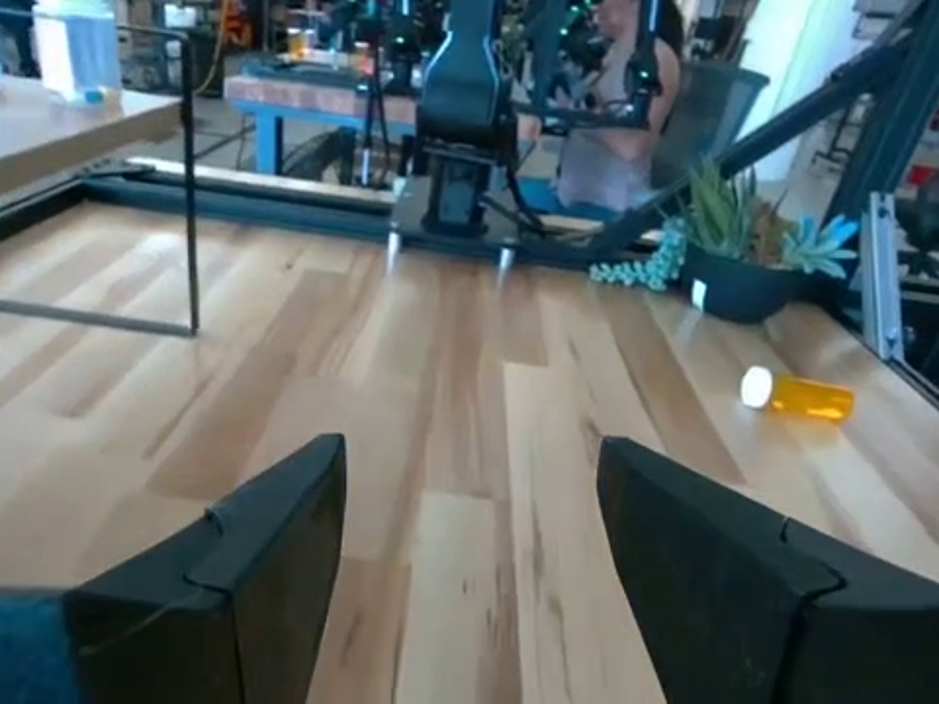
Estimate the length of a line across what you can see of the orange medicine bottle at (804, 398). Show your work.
Real span ≈ 7.1 cm
Opposite edges: (741, 383), (849, 410)
Span in pixels = √((849 - 741)² + (410 - 383)²) = 111 px
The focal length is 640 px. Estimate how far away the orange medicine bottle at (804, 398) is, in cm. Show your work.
Depth = focal length × real span / span in pixels = 640 × 7.1 / 111 = 40.9 cm
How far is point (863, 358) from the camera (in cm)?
51.9
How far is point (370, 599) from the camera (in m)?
0.252
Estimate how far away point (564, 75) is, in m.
0.537
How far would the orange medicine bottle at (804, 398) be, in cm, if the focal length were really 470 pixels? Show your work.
Depth = focal length × real span / span in pixels = 470 × 7.1 / 111 = 30.1 cm
